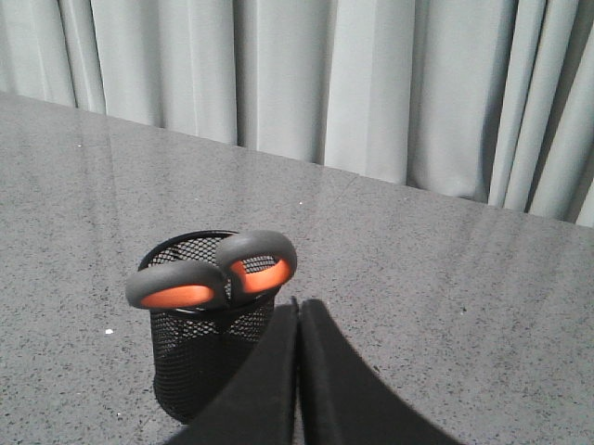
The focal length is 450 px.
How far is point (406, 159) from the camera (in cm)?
70.2
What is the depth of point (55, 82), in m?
0.858
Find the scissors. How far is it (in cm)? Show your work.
Position in the image: (246, 252)
Endpoints: (139, 307), (293, 248)
Apparent size = √((293 - 139)² + (307 - 248)²) = 165 px
True size ≈ 7.2 cm
Distance from the camera = focal length · true size / apparent size = 450 · 7.2 / 165 = 19.6 cm
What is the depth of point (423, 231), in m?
0.554
